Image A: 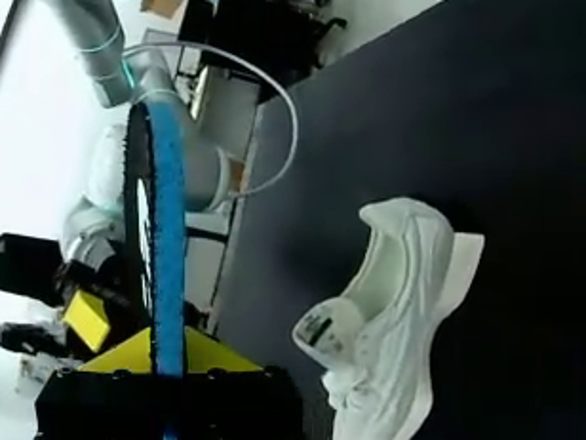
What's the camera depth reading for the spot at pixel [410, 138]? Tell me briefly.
Its depth is about 1.6 feet.
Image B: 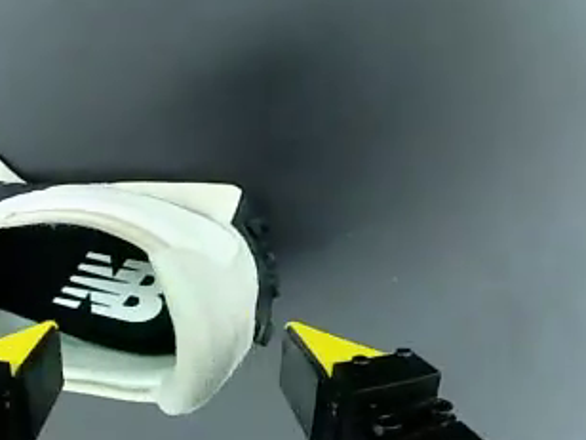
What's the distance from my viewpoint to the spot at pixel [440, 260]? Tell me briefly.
The spot at pixel [440, 260] sits about 0.7 feet away.
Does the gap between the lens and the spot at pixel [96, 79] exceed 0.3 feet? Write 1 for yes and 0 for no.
1
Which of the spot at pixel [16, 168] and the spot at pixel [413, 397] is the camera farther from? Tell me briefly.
The spot at pixel [16, 168] sits farther back.
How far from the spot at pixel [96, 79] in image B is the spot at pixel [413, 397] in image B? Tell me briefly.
Looks like 0.7 feet.
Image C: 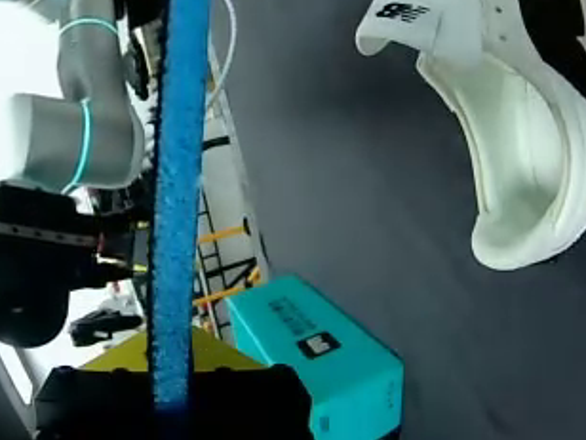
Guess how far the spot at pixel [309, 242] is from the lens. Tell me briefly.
Roughly 2.5 feet.
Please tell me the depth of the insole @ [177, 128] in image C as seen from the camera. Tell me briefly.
It's about 0.2 feet away.
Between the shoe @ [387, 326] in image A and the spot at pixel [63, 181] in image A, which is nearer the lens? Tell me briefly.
The shoe @ [387, 326] in image A is the nearer one.
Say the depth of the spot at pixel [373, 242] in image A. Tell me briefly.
That's 1.3 feet.
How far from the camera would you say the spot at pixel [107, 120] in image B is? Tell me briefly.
I'd say 0.7 feet.
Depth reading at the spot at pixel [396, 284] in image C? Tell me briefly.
Estimated at 1.7 feet.
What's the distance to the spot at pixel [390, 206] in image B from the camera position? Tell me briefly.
Looks like 0.7 feet.
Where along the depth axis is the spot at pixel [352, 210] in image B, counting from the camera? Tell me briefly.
I'd estimate 0.7 feet.
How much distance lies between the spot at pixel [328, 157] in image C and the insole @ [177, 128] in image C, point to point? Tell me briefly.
It comes to 1.8 feet.
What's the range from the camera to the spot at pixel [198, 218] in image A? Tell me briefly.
It's about 11.2 feet away.
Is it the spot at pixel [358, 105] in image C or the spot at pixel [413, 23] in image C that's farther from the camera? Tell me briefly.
The spot at pixel [358, 105] in image C sits farther back.
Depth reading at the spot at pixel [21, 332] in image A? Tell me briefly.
It's roughly 7.2 feet from the lens.
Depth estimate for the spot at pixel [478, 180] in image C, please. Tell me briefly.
The spot at pixel [478, 180] in image C sits about 0.8 feet away.
